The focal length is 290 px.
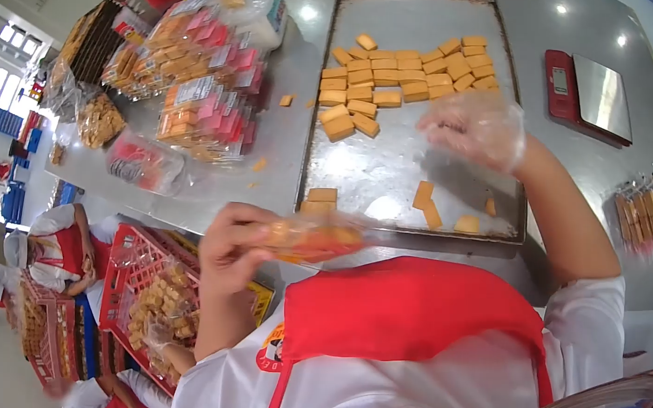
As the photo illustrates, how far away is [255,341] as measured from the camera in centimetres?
26.7

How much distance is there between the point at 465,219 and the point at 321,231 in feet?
0.665

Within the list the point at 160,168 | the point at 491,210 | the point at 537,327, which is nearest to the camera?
the point at 537,327

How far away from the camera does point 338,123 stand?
0.395 metres

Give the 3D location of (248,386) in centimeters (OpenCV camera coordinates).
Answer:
(-6.7, 16.0, 20.6)

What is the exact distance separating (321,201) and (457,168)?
0.635ft

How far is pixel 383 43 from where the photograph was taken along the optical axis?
429mm

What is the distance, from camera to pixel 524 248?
34.0cm

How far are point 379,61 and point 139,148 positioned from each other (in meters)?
0.452

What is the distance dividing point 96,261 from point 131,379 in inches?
26.26

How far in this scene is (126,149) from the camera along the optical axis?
16.84 inches

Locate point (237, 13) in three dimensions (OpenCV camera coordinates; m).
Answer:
(-0.158, -0.339, 0.409)

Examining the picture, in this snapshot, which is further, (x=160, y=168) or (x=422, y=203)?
(x=160, y=168)

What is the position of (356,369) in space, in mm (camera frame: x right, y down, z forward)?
(24, 131, 199)

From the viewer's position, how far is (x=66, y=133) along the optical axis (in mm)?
869

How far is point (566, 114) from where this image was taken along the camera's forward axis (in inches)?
12.81

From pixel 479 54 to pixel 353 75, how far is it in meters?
0.210

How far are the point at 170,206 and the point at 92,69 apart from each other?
26.12 inches

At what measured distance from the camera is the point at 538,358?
156 millimetres

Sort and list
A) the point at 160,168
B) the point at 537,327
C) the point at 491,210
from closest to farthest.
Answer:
the point at 537,327, the point at 491,210, the point at 160,168

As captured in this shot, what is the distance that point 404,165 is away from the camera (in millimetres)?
381

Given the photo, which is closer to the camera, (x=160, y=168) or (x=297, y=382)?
(x=297, y=382)
